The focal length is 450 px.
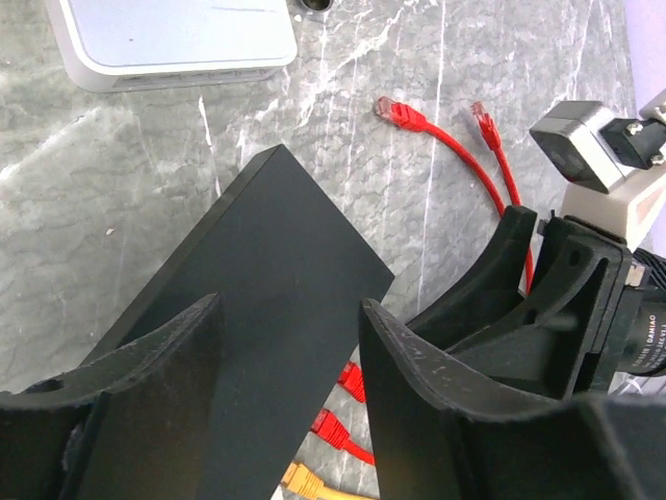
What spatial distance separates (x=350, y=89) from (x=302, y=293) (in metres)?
0.14

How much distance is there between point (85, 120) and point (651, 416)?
203 millimetres

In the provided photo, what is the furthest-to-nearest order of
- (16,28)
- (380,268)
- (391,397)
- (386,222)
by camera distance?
1. (386,222)
2. (380,268)
3. (16,28)
4. (391,397)

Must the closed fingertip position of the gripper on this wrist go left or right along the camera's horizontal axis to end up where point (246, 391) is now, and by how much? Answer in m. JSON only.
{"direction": "left", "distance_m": 0.023}

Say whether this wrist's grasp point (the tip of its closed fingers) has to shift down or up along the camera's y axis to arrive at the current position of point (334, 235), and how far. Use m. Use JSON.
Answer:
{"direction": "up", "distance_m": 0.025}

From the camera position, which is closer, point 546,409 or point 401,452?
point 546,409

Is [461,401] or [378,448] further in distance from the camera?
[378,448]

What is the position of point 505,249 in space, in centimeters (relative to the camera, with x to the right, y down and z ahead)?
(9.7, 0.0, 25.8)

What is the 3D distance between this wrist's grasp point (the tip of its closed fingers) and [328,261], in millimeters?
78

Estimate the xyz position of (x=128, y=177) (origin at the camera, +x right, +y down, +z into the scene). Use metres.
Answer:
(-0.088, -0.031, 0.189)

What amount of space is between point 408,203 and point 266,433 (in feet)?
0.57

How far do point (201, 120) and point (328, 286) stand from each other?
0.332 ft

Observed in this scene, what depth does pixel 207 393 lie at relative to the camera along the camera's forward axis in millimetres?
126

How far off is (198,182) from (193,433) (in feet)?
0.42

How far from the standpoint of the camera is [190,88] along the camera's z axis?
0.686 feet

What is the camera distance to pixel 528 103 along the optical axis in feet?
1.35

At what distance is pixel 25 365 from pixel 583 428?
187 millimetres

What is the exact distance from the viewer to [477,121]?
0.36m

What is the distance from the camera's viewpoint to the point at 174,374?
9.5 cm

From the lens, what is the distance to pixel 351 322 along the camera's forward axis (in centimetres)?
23.2

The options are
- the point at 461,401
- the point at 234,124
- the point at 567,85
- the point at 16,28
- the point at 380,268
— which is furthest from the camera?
the point at 567,85

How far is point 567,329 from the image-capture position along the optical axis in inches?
8.07

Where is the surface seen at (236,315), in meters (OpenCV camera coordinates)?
(-0.041, 0.028, 0.190)

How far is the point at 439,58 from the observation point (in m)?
0.33

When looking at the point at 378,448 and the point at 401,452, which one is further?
the point at 378,448

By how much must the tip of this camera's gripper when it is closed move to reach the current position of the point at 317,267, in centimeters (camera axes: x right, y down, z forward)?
(0.7, -1.0, 7.1)

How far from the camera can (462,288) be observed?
0.27 meters
